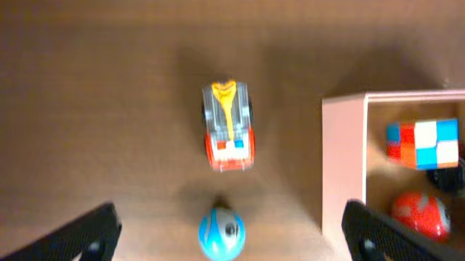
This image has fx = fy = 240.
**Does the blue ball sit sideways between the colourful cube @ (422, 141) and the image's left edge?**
yes

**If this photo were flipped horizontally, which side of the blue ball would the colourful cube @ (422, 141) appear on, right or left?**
left

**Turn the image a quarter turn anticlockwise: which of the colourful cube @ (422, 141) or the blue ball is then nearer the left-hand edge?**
the colourful cube

